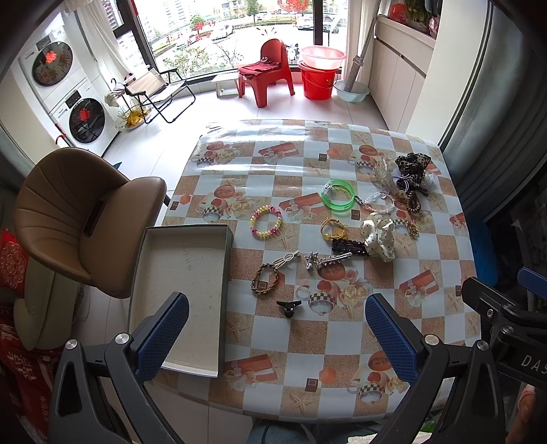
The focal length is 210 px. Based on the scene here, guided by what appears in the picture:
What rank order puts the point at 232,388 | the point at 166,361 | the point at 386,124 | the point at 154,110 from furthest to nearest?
the point at 154,110
the point at 386,124
the point at 166,361
the point at 232,388

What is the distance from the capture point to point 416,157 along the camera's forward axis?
0.438m

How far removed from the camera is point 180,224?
460 millimetres

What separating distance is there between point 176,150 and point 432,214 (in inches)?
65.20

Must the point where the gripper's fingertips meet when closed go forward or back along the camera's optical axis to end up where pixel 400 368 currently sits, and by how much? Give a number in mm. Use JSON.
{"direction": "back", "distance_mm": 65}

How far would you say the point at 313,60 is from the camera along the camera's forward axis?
1.199 meters

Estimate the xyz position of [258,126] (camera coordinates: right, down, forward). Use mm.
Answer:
(-53, -322, 575)

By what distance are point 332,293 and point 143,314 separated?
15.44 inches

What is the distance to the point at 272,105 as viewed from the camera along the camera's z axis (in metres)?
1.571

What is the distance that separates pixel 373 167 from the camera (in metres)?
0.485

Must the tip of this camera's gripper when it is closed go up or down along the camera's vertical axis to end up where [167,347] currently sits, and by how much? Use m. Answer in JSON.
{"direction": "down", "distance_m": 0.022}

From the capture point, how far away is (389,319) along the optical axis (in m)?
0.082

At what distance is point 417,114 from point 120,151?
2.393 m

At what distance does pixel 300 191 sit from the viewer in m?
0.471

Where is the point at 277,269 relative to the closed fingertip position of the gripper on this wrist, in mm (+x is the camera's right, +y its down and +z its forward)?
(4, 33, 267)

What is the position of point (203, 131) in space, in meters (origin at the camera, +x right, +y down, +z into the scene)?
(-0.233, -0.330, 0.599)

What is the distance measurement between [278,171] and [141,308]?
0.453 metres

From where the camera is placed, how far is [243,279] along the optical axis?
395mm

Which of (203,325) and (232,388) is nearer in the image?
(232,388)

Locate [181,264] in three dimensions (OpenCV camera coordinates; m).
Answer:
(-0.200, 0.066, 0.411)

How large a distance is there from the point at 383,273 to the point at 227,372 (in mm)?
352

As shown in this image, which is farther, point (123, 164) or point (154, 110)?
point (154, 110)

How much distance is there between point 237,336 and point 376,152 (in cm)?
55.6

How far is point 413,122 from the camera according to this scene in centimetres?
70.2

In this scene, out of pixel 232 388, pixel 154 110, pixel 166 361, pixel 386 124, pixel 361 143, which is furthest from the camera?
pixel 154 110

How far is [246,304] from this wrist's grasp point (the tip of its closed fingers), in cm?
26.7

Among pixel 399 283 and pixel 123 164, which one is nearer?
pixel 399 283
